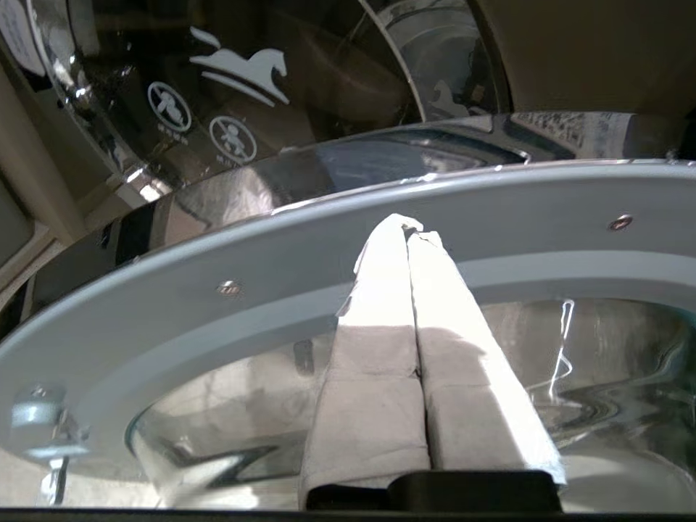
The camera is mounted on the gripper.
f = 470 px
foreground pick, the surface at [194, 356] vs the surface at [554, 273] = surface at [554, 273]
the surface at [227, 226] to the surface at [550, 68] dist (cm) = 25.3
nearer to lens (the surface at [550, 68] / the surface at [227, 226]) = surface at [227, 226]
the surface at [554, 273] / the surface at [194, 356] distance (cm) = 14.4
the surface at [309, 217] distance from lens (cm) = 14.4
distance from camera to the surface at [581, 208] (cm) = 14.6
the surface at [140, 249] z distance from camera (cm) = 16.3
